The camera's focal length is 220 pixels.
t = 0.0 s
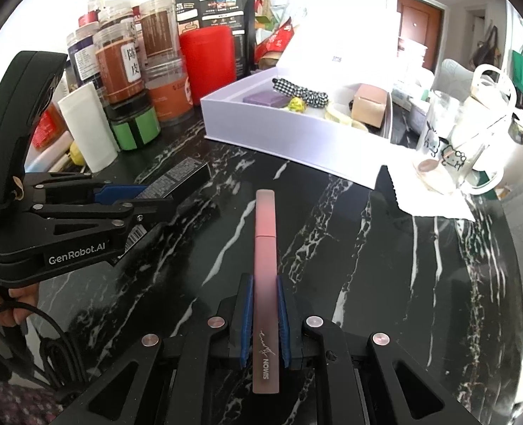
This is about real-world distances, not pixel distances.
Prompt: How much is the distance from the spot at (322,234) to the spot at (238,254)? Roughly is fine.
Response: 3 in

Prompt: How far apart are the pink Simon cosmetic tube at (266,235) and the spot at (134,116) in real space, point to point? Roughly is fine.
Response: 10 in

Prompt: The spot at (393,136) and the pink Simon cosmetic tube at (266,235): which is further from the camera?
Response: The spot at (393,136)

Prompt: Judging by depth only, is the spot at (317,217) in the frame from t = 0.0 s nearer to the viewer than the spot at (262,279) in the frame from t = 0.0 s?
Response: Nope

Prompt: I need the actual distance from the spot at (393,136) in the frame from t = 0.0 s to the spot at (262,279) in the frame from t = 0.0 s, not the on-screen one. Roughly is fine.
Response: 13 in

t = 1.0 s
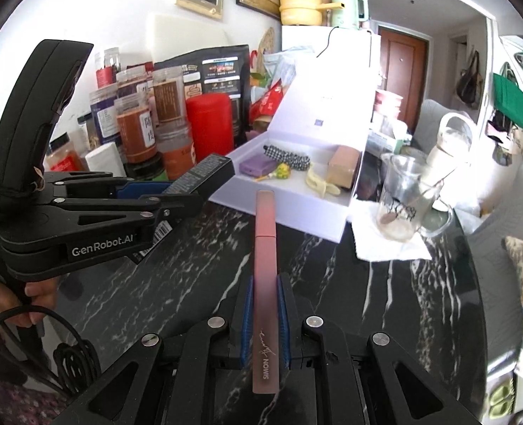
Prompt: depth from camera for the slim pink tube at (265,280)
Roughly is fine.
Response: 5 in

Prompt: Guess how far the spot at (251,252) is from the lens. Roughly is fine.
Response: 11 in

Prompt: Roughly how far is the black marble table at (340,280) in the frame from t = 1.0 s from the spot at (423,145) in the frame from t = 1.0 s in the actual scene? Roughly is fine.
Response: 31 in

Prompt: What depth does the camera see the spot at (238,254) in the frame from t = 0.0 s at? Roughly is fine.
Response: 7 in

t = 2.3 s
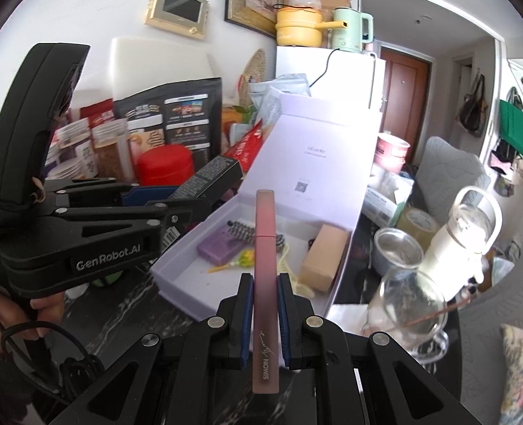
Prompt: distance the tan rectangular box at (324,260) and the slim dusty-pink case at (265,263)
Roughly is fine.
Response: 7 in

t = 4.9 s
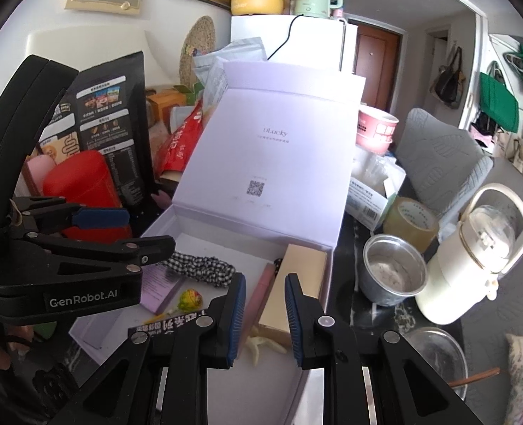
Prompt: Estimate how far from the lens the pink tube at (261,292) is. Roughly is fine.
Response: 9 in

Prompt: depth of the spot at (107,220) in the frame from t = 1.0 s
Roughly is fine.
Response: 3 in

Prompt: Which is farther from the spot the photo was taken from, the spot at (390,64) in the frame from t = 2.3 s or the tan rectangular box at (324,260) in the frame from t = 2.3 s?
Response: The spot at (390,64) in the frame from t = 2.3 s

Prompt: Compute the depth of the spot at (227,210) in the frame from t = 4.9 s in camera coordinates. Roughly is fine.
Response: 11 in

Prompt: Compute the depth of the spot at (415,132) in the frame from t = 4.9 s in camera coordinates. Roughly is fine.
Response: 22 in

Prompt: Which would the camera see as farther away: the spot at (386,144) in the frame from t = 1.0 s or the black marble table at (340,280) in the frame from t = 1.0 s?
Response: The spot at (386,144) in the frame from t = 1.0 s

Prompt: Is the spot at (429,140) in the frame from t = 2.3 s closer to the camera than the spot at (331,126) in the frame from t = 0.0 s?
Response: Nope

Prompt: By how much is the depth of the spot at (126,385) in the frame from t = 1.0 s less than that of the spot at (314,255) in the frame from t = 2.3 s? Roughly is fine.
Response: 9 in

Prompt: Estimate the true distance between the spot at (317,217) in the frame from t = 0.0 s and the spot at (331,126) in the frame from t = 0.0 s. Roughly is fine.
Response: 3 in

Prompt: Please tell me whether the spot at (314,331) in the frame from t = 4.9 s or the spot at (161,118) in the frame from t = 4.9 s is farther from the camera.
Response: The spot at (161,118) in the frame from t = 4.9 s

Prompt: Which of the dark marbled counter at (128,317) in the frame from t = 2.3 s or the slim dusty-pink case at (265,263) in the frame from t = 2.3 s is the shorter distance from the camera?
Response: The slim dusty-pink case

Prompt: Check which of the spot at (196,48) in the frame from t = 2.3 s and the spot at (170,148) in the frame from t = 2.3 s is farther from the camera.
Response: The spot at (196,48) in the frame from t = 2.3 s

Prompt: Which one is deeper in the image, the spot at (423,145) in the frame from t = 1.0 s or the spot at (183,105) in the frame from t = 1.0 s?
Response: The spot at (423,145) in the frame from t = 1.0 s

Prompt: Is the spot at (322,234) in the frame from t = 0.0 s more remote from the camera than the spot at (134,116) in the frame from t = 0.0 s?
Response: Nope

